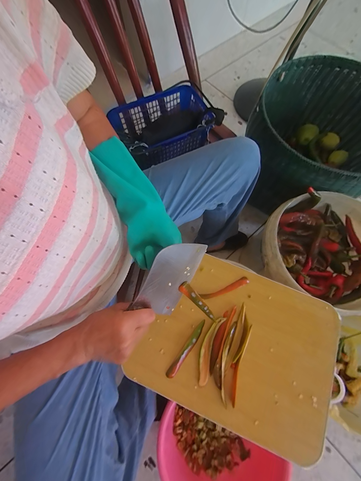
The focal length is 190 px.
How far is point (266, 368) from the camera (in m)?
0.373
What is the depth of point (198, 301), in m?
0.326
